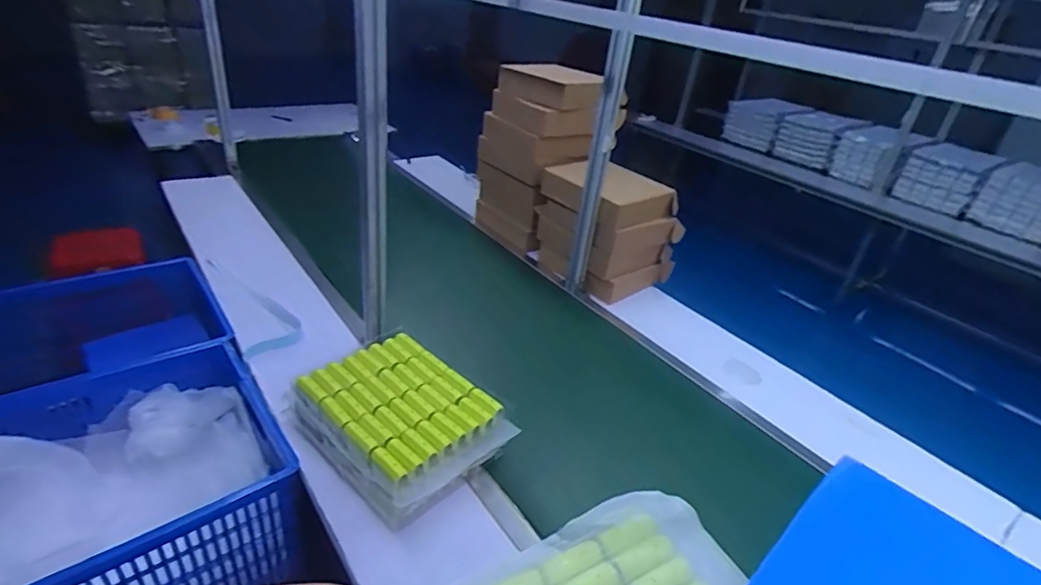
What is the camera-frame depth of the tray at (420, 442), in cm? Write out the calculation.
Opposite edges: (328, 362), (444, 496)
Actual size across the view ≈ 34.3 cm
Size in pixels = sqrt((444 - 328)^2 + (496 - 362)^2) = 177 px
Focal length ≈ 540 px
Distance from the camera = focal length * actual size / size in pixels = 540 * 34.3 / 177 = 104.6 cm
